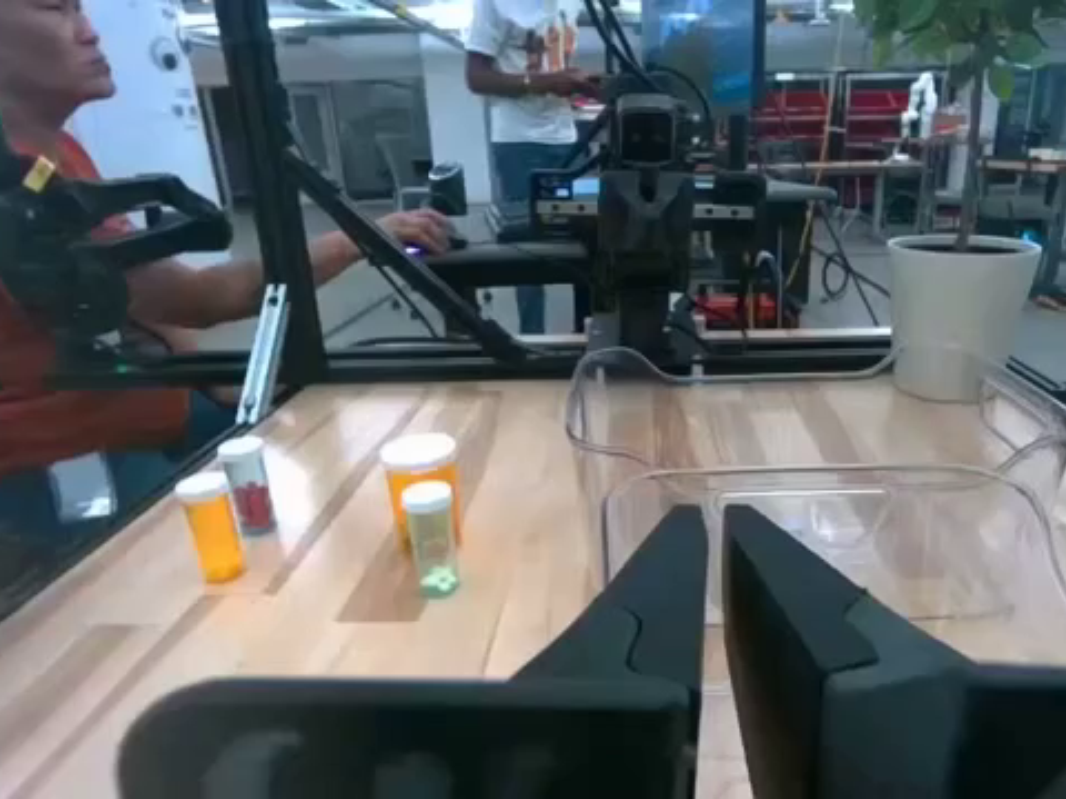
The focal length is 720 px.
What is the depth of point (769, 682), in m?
0.070
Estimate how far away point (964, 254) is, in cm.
62.6
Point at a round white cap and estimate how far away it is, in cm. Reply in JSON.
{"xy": [414, 453], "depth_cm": 41.4}
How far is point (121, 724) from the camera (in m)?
0.305
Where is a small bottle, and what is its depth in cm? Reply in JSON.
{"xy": [429, 496], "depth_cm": 38.1}
